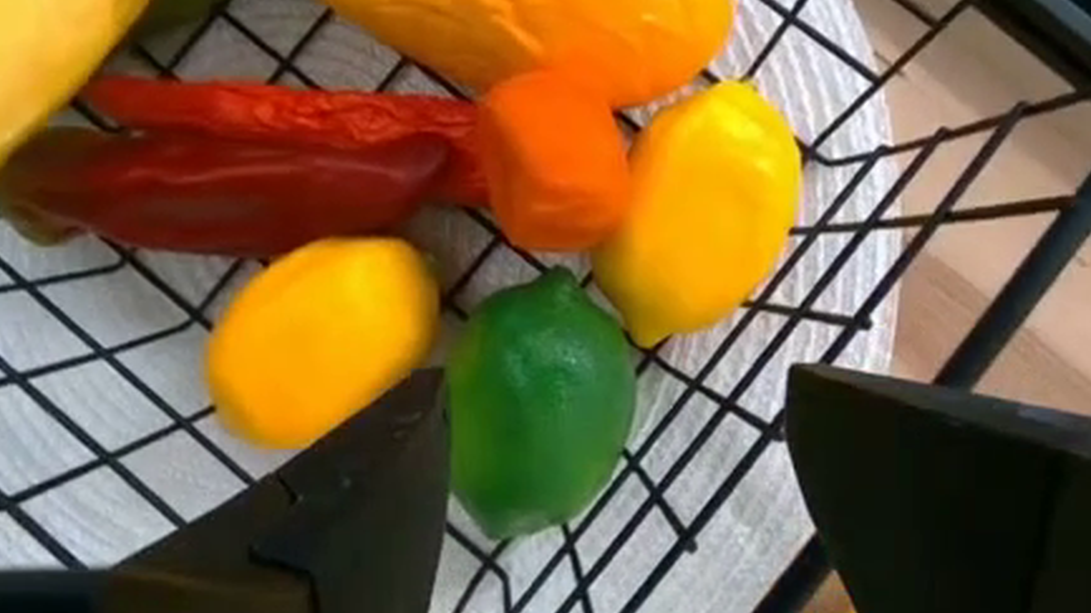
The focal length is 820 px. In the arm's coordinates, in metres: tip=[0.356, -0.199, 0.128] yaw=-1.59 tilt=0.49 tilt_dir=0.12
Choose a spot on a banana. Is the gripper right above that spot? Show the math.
Banana: pixel (3, 18)
Spot straight below the gripper: (617, 384)
Error right in the picture ≈ -0.135 m
Error up in the picture ≈ 0.080 m
Picture right, in the arm's axes = (cos(yaw), sin(yaw)) = (cos(-1.59), sin(-1.59)) = (-0.019, -1.000)
Picture up, in the arm's axes = (-sin(yaw), cos(yaw)) = (1.000, -0.019)
Move = error right × picture right + error up × picture up = -0.135 × (-0.019, -1.000) + 0.080 × (1.000, -0.019) = (0.083, 0.133) m
Goal = tip + move = (0.356, -0.199) + (0.083, 0.133) = (0.439, -0.066) m
Distance to move = √(0.083² + 0.133²) = 0.157 m
Lined up (within 0.02 m)? 0.157 ≥ 0.02, so no
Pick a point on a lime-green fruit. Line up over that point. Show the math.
Lime-green fruit: pixel (537, 397)
Spot straight below the gripper: (617, 384)
Error right in the picture ≈ -0.019 m
Error up in the picture ≈ -0.002 m
Picture right, in the arm's axes = (cos(yaw), sin(yaw)) = (cos(-1.59), sin(-1.59)) = (-0.019, -1.000)
Picture up, in the arm's axes = (-sin(yaw), cos(yaw)) = (1.000, -0.019)
Move = error right × picture right + error up × picture up = -0.019 × (-0.019, -1.000) + (-0.002) × (1.000, -0.019) = (-0.002, 0.019) m
Goal = tip + move = (0.356, -0.199) + (-0.002, 0.019) = (0.354, -0.180) m
Distance to move = √((-0.002)² + 0.019²) = 0.019 m
Lined up before moving (within 0.02 m)? 0.019 < 0.02, so yes
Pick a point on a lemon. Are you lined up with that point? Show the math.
Lemon: pixel (704, 205)
Spot straight below the gripper: (617, 384)
Error right in the picture ≈ 0.022 m
Error up in the picture ≈ 0.044 m
Picture right, in the arm's axes = (cos(yaw), sin(yaw)) = (cos(-1.59), sin(-1.59)) = (-0.019, -1.000)
Picture up, in the arm's axes = (-sin(yaw), cos(yaw)) = (1.000, -0.019)
Move = error right × picture right + error up × picture up = 0.022 × (-0.019, -1.000) + 0.044 × (1.000, -0.019) = (0.044, -0.023) m
Goal = tip + move = (0.356, -0.199) + (0.044, -0.023) = (0.400, -0.222) m
Distance to move = √(0.044² + (-0.023)²) = 0.050 m
Lined up (within 0.02 m)? 0.050 ≥ 0.02, so no
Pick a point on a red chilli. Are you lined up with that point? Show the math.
Red chilli: pixel (230, 182)
Spot straight below the gripper: (617, 384)
Error right in the picture ≈ -0.100 m
Error up in the picture ≈ 0.052 m
Picture right, in the arm's axes = (cos(yaw), sin(yaw)) = (cos(-1.59), sin(-1.59)) = (-0.019, -1.000)
Picture up, in the arm's axes = (-sin(yaw), cos(yaw)) = (1.000, -0.019)
Move = error right × picture right + error up × picture up = -0.100 × (-0.019, -1.000) + 0.052 × (1.000, -0.019) = (0.054, 0.099) m
Goal = tip + move = (0.356, -0.199) + (0.054, 0.099) = (0.410, -0.100) m
Distance to move = √(0.054² + 0.099²) = 0.113 m
Lined up (within 0.02 m)? 0.113 ≥ 0.02, so no
